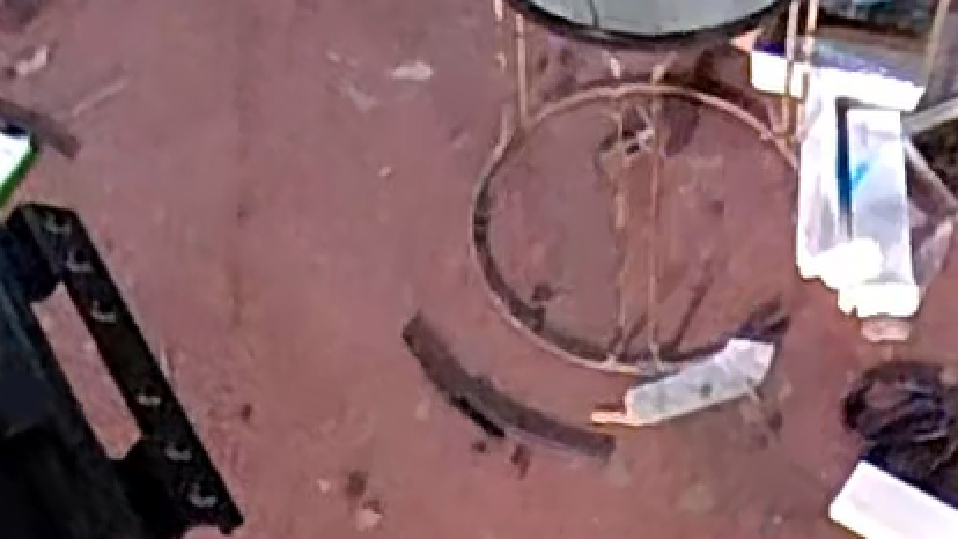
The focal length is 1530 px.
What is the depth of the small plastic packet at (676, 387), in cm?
151.8
